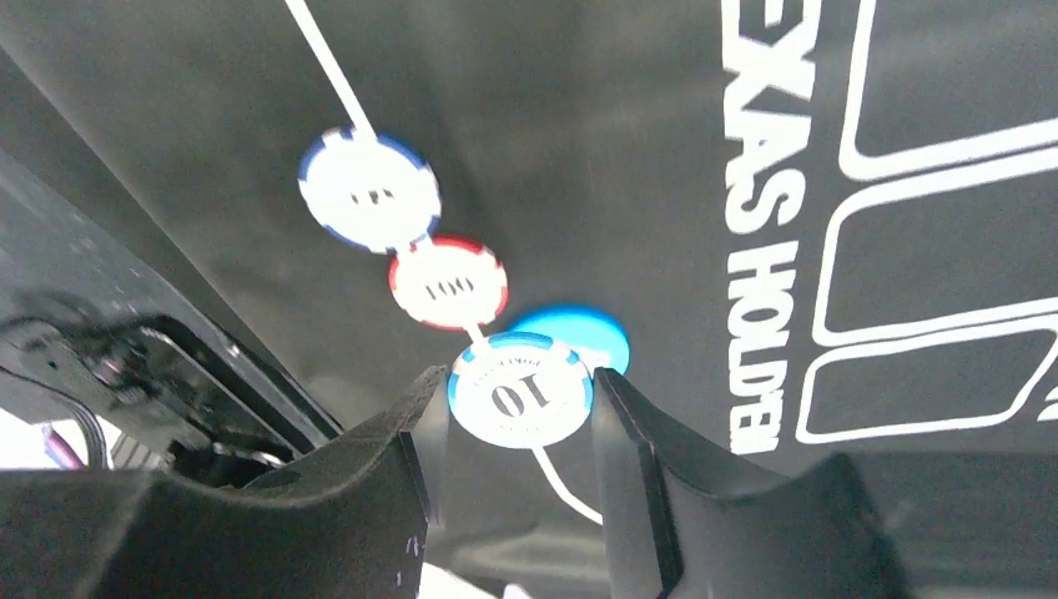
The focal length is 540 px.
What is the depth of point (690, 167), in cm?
15.3
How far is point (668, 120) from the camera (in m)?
0.143
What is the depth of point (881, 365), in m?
0.219
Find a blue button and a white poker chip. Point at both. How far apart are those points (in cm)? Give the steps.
Blue button: pixel (578, 325), depth ≈ 19.6 cm
White poker chip: pixel (364, 180), depth ≈ 15.5 cm
Difference in the image plane ≈ 7.8 cm
Depth difference = 19.6 - 15.5 = 4.1 cm
Straight-line distance = sqrt(difference in the image plane^2 + depth difference^2) = sqrt(7.8^2 + 4.1^2) = 8.8 cm
